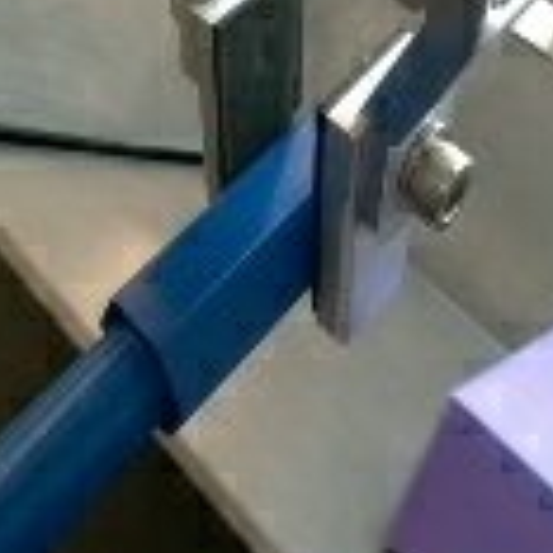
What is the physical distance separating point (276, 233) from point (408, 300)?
39.4 cm

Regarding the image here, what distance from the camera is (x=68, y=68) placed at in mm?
412

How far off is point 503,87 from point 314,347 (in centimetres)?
25.8

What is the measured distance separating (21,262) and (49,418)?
0.083m

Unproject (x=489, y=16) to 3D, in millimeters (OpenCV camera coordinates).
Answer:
(31, -28, 110)

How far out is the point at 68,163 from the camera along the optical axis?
0.393m

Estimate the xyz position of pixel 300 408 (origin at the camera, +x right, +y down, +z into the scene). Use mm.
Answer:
(10, 43, 319)

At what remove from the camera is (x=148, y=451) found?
0.159 m

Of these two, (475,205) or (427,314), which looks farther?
(475,205)

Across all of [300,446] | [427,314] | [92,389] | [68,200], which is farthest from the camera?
[427,314]

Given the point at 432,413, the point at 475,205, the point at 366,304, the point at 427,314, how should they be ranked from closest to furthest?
the point at 366,304, the point at 432,413, the point at 427,314, the point at 475,205

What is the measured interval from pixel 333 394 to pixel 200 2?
0.752 ft

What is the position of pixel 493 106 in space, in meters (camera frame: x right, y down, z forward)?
(0.157, -0.091, 0.550)

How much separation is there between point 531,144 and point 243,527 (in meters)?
0.444

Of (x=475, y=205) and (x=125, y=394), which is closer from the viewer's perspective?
(x=125, y=394)

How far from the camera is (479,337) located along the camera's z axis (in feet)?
1.732

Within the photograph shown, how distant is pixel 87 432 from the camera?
111 millimetres

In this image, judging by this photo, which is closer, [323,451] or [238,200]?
[238,200]

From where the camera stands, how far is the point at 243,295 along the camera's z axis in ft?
0.415

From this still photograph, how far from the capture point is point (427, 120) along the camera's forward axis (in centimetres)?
11.5

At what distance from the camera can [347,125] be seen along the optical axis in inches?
4.47

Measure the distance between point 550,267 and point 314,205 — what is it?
1.439 ft

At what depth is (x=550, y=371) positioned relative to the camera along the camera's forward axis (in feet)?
1.085
